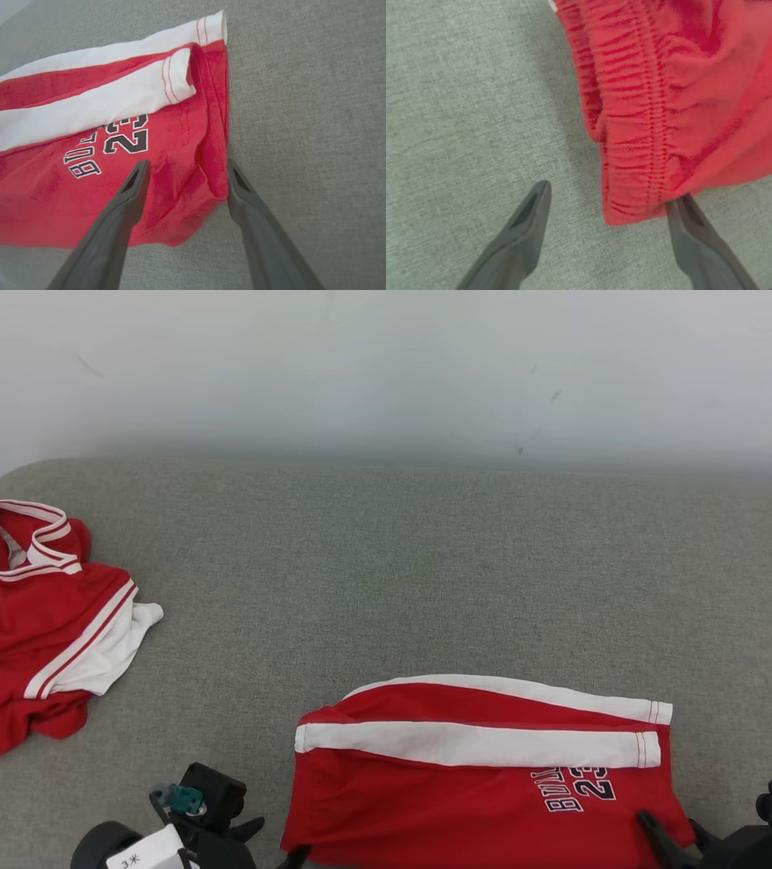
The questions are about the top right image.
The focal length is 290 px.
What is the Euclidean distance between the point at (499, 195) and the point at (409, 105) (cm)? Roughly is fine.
5
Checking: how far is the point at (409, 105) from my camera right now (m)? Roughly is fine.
0.12
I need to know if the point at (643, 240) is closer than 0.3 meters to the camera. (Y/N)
Y
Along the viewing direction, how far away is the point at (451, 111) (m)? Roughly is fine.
0.12
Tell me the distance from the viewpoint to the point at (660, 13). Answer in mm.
83
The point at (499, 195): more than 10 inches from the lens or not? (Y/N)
N
